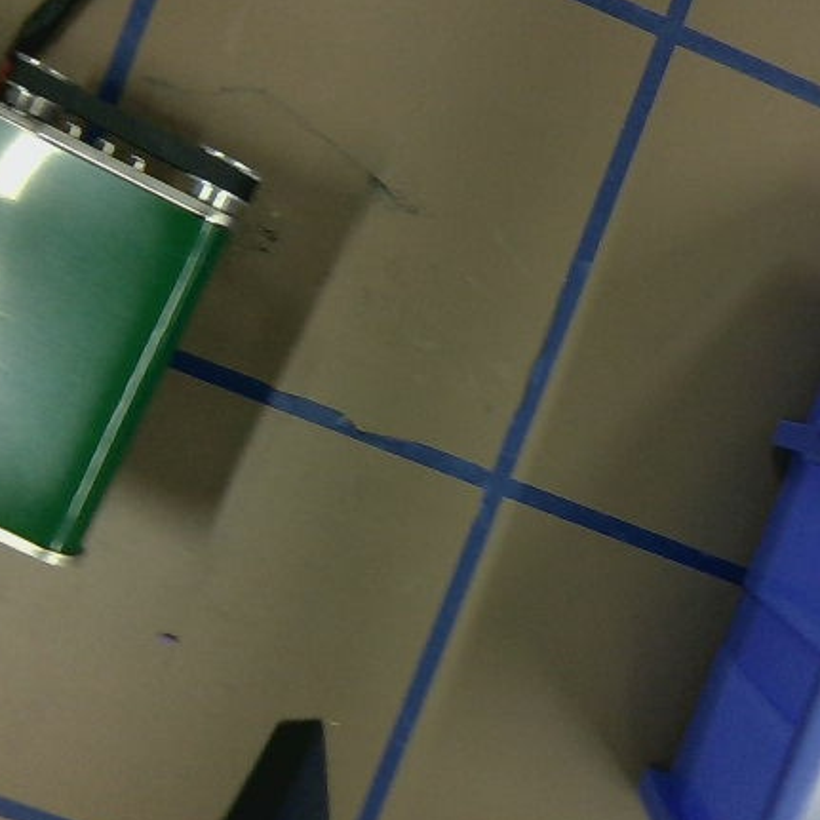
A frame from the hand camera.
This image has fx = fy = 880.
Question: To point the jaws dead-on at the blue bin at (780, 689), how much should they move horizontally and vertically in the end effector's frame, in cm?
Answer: right by 9.6, down by 8.0

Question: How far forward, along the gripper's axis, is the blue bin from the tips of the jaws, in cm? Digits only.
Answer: 20.3

